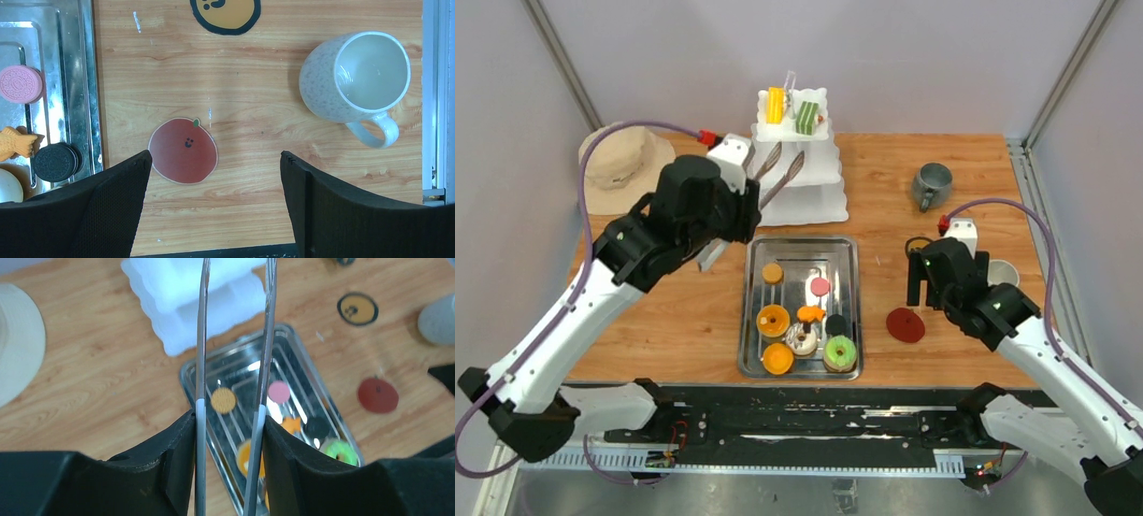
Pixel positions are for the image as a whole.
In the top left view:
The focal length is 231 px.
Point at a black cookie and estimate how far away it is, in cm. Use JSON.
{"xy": [55, 161], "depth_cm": 26.7}
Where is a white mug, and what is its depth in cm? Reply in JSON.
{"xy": [354, 75], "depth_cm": 28.6}
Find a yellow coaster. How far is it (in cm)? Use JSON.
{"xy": [225, 10], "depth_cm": 28.8}
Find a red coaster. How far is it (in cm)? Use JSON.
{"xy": [183, 150], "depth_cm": 29.2}
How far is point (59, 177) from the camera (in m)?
0.268
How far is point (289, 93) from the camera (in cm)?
30.0
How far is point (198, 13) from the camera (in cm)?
28.6
